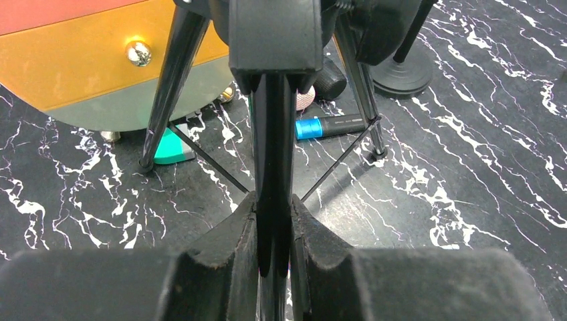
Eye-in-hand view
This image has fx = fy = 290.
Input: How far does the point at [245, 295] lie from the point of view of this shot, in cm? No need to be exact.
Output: 8 centimetres
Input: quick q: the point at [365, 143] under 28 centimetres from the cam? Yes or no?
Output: No
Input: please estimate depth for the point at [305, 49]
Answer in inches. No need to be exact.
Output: 3 inches
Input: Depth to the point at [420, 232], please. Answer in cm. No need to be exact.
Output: 33 centimetres
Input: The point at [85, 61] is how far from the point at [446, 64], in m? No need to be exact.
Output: 0.48 metres
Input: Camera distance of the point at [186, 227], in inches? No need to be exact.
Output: 13 inches
